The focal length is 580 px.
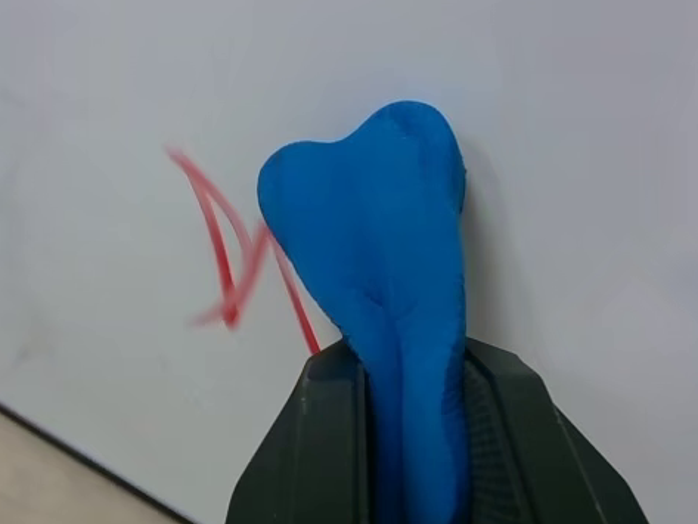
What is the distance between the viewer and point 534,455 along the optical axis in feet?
0.214

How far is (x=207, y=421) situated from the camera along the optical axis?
0.145 metres

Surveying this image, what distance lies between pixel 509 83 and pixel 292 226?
0.145 ft

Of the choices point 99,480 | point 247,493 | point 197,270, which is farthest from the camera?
point 99,480

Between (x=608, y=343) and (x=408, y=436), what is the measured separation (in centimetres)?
4.7

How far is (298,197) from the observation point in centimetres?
9.8

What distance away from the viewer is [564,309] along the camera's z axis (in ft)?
0.348

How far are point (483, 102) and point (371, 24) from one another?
2.4 centimetres

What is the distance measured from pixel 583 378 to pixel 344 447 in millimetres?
62

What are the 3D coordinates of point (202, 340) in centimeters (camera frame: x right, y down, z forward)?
(-3.5, 1.9, 13.6)

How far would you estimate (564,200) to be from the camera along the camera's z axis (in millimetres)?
102

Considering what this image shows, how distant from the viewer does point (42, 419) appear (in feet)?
0.554

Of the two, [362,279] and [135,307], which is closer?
[362,279]

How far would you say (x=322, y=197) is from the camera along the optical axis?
97 millimetres

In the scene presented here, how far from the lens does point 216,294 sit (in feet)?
0.429

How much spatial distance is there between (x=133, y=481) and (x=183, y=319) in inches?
2.58

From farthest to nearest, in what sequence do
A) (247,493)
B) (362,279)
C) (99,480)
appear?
(99,480) > (362,279) > (247,493)

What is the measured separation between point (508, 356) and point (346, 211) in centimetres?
3.4

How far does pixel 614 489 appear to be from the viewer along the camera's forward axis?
64 millimetres

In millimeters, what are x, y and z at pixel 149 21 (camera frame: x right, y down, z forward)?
(-39, -46, 114)

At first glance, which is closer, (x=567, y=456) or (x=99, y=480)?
(x=567, y=456)

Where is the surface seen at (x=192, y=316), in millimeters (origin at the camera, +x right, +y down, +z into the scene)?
(-36, 13, 135)

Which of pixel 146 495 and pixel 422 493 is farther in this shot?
pixel 146 495
